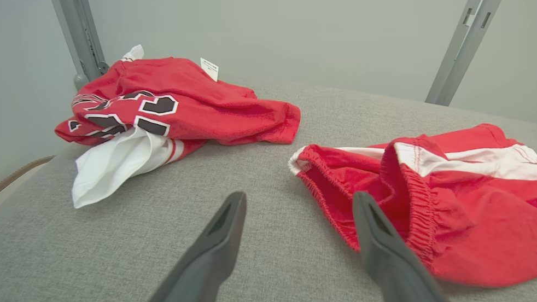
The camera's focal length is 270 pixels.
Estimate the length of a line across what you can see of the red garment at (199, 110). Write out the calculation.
Actual size ≈ 25.2 cm
Endpoints: (79, 93), (298, 125)
Size in the image = √((298 - 79)² + (125 - 93)²) = 221 px
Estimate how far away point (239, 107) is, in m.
0.289
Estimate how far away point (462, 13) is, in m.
0.631
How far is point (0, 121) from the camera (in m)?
0.489
